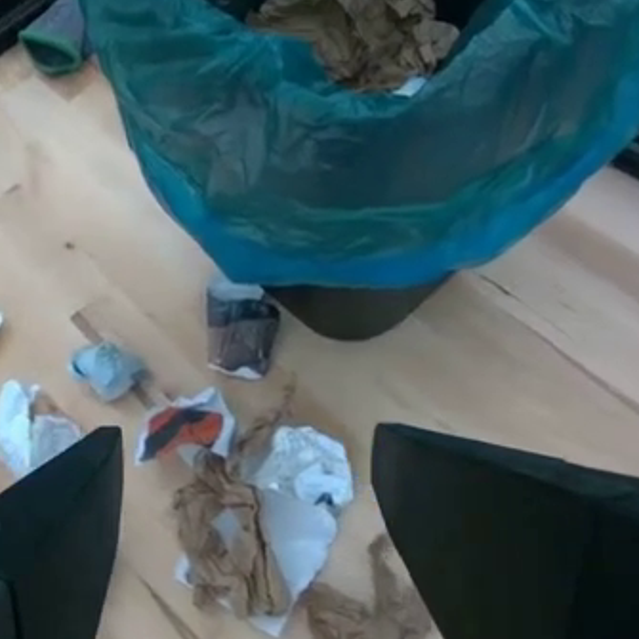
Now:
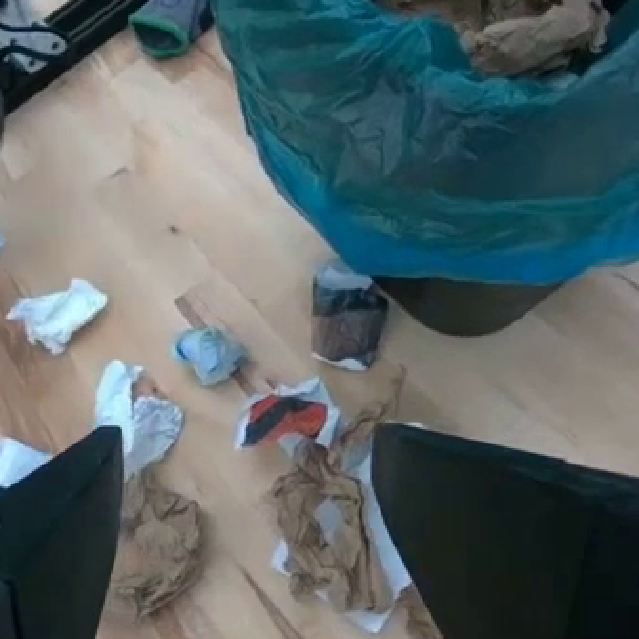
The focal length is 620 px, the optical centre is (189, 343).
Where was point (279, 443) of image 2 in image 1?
[178, 455]
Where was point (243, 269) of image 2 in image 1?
[139, 283]
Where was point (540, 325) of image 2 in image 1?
[420, 326]
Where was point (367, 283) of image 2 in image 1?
[258, 293]
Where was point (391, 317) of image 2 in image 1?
[284, 325]
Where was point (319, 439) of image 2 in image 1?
[215, 449]
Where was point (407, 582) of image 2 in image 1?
[308, 583]
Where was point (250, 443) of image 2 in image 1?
[149, 456]
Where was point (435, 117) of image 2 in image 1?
[290, 129]
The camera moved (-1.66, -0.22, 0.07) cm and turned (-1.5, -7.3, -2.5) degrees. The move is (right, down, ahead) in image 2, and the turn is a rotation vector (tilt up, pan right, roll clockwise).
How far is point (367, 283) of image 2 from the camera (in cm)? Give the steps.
Match in image 1: (258, 293)
Lens distortion: small
Without the rotation = (258, 293) rotated by (1.5, 7.3, 2.5) degrees = (342, 280)
Parallax in x = 342 - 367 = -25 px
Pixels from centre = 342 - 189 = 153 px
Depth = (focal length * move right - pixels from centre * move ahead) / parallax = (620 * (-1.66) - 153 * 0.07) / (-25) = (-1029.2 - 10.71) / (-25) = -1039.91 / (-25) = 41.6 cm
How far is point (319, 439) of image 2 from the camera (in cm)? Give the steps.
Match in image 1: (215, 449)
Lens distortion: small
Without the rotation = (215, 449) rotated by (1.5, 7.3, 2.5) degrees = (290, 436)
Parallax in x = 290 - 319 = -29 px
Pixels from centre = 290 - 189 = 101 px
Depth = (focal length * move right - pixels from centre * move ahead) / parallax = (620 * (-1.66) - 101 * 0.07) / (-29) = (-1029.2 - 7.07) / (-29) = -1036.27 / (-29) = 35.7 cm
